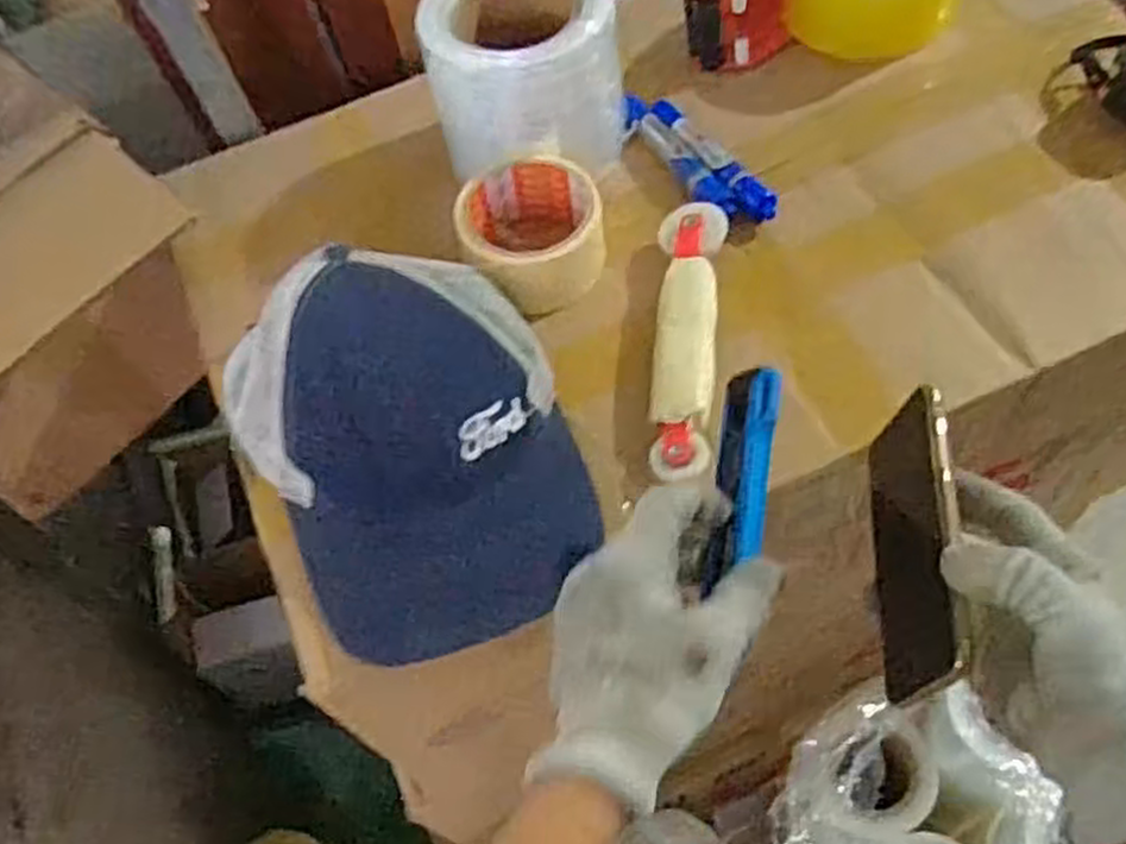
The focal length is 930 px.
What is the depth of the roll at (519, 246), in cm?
59.2
